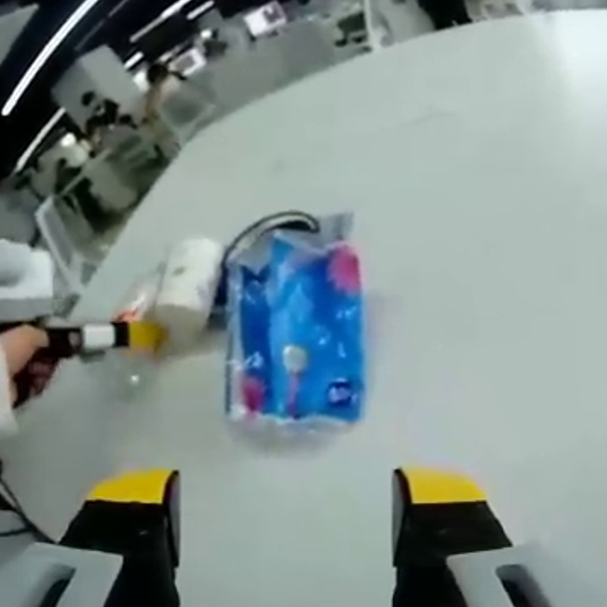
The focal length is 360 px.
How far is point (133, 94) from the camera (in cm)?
365.4
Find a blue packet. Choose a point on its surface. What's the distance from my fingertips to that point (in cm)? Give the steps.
Where the fingertips would meet: at (308, 456), depth ≈ 12.8 cm
Blue packet: at (294, 337), depth ≈ 25.2 cm
Ahead = object depth - fingertip depth = 25.2 - 12.8 = 12.4 cm
Right of the fingertips ≈ 0.1 cm
Down from the fingertips ≈ -3.6 cm
Total distance = sqrt(ahead^2 + right^2 + down^2) = sqrt(12.4^2 + 0.1^2 + (-3.6)^2) = 12.9 cm
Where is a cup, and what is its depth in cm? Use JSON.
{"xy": [187, 291], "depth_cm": 32.4}
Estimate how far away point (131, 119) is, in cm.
356.9
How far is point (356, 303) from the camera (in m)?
0.250
